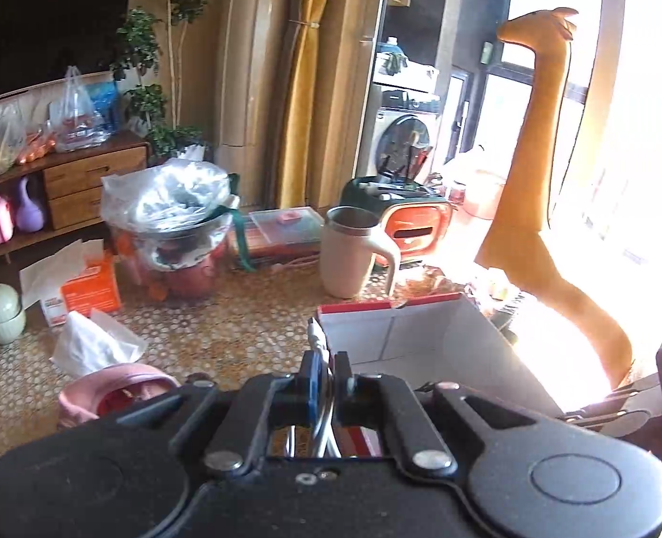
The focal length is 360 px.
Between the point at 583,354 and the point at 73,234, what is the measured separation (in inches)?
73.92

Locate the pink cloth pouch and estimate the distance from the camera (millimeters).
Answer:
(113,387), 294 millimeters

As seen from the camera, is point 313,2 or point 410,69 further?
point 410,69

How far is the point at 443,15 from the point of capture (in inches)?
71.70

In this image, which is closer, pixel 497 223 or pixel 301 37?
pixel 497 223

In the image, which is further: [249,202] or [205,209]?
[249,202]

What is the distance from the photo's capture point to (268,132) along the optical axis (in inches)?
66.71

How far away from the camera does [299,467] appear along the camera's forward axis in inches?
2.35

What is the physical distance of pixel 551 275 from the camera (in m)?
0.903

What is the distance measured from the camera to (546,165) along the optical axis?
0.873m

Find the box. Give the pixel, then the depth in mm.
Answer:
[432,332], 481 mm

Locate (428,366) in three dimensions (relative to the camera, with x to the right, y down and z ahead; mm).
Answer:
(138, 137, 477)

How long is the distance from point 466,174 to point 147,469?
2892 mm

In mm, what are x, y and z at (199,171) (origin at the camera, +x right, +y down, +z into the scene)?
(-199, -149, 499)

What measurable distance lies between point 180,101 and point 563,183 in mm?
1727

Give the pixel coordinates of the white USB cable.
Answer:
[325, 408]

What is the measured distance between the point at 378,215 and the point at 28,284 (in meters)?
0.594

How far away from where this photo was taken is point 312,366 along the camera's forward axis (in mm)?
118

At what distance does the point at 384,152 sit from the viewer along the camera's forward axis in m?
1.966

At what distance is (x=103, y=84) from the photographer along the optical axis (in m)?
1.294
